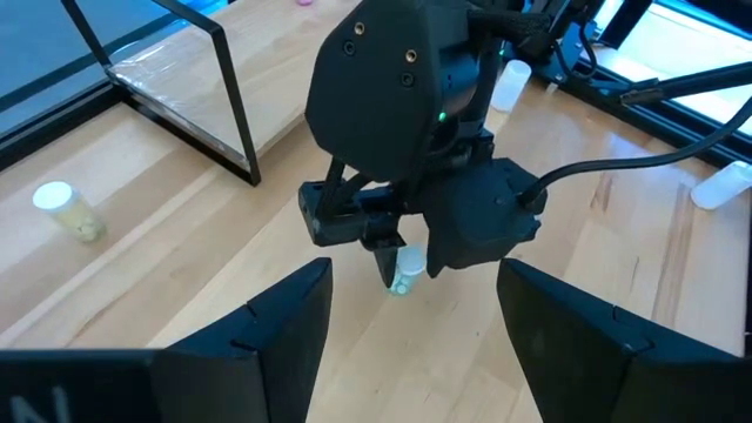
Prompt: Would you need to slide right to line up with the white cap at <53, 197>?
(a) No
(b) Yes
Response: (a) No

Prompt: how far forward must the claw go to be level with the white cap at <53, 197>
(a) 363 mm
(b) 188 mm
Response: (b) 188 mm

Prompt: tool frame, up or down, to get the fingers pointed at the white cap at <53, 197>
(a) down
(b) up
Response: (a) down

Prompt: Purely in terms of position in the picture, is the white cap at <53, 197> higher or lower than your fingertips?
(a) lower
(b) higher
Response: (b) higher

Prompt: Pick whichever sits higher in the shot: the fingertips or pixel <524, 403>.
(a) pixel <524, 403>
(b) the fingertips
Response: (b) the fingertips

